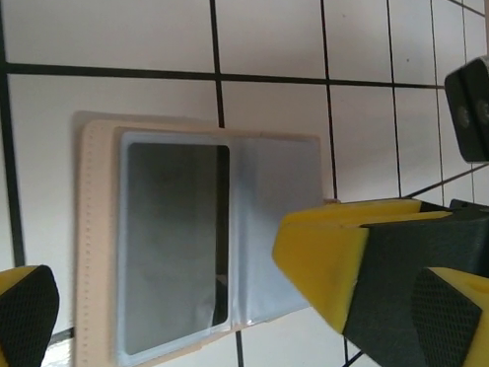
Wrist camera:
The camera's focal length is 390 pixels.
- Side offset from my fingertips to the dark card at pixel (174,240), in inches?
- Maybe 1.0 in left.
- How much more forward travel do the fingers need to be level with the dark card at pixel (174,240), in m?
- Still 0.065 m.
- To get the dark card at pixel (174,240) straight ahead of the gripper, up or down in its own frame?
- It's down in the gripper's frame.
